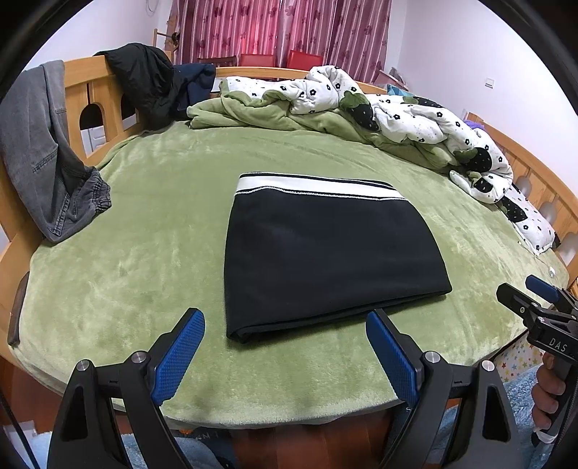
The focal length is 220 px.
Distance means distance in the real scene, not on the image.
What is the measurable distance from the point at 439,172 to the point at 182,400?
109.7 centimetres

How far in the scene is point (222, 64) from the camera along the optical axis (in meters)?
1.62

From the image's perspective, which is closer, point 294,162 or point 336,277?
point 336,277

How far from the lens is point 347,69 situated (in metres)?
1.82

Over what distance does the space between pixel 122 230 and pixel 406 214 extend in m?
0.51

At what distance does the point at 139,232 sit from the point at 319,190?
31.7 cm

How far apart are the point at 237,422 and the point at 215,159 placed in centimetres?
57.2

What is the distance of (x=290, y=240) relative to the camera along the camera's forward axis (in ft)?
0.95

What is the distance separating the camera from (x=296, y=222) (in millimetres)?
314

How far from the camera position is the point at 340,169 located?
1.865 feet

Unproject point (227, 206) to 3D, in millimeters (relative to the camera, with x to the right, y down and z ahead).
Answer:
(-106, -80, 390)

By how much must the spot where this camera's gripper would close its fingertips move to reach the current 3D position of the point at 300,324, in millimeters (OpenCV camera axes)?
(16, 41, 89)

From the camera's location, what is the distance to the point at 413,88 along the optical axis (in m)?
1.56

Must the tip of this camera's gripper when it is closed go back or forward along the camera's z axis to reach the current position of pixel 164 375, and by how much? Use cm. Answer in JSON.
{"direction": "back", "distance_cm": 6.8}

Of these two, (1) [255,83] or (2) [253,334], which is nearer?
(2) [253,334]

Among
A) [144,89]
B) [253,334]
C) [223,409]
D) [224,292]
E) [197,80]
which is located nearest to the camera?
[223,409]

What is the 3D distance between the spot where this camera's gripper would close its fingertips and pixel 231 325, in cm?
9.8

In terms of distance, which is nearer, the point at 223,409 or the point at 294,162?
the point at 223,409

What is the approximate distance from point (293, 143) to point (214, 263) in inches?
21.17

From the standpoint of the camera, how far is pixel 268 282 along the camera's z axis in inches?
9.47

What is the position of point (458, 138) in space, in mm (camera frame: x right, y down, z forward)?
(698, -452, 603)

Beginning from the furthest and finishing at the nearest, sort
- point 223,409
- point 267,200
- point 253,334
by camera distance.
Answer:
point 267,200
point 253,334
point 223,409

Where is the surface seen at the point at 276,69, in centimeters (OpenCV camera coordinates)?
(-4.4, -90.0, 82.9)

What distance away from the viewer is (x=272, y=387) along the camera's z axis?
192mm

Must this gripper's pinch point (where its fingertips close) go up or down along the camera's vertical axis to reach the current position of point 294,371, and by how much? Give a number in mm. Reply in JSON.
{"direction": "down", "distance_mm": 91}

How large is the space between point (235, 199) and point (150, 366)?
330 mm

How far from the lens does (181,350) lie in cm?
8.1
